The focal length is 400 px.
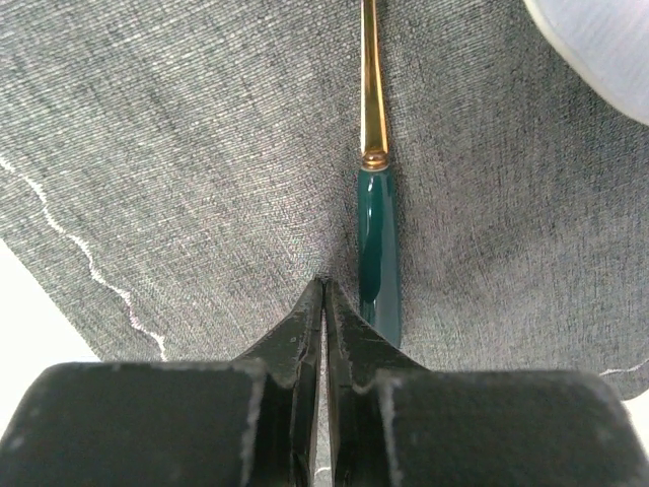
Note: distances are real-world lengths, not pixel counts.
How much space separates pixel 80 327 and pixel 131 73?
3.93 inches

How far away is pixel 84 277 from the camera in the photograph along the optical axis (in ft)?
0.469

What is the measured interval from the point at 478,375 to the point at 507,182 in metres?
0.122

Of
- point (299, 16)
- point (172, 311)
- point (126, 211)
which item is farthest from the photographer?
point (172, 311)

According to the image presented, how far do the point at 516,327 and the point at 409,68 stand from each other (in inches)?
4.80

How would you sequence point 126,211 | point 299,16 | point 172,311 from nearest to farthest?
point 299,16 → point 126,211 → point 172,311

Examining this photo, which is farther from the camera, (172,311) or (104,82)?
(172,311)

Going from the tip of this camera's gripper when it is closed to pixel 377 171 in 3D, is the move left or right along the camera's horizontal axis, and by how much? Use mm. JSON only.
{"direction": "right", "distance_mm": 18}

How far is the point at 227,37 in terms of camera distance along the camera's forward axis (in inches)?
4.33

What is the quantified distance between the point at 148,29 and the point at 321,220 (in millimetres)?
76

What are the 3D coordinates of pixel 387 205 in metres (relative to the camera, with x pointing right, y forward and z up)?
(0.020, 0.133, 0.013)

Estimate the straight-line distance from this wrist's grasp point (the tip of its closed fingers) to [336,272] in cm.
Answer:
0.8

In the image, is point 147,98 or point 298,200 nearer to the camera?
point 147,98

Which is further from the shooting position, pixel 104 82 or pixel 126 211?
pixel 126 211

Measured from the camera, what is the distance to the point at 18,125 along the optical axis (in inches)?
4.57

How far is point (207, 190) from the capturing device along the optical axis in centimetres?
13.1

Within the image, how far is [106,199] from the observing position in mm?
130

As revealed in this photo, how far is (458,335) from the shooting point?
174 millimetres

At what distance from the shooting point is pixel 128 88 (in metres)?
0.114

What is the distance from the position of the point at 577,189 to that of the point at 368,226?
0.259ft

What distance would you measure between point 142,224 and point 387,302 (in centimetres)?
9.3

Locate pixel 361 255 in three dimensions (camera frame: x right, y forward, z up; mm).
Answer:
(12, 144, -4)

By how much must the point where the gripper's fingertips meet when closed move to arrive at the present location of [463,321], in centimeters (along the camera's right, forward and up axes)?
(6.1, 2.1, -1.7)

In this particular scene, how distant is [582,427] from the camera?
0.031 metres

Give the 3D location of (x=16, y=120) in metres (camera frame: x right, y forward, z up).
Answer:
(-0.091, 0.115, 0.036)

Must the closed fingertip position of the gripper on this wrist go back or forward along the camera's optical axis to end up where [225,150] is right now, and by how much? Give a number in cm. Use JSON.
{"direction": "back", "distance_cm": 2.4}

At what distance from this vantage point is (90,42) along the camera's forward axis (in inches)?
4.22
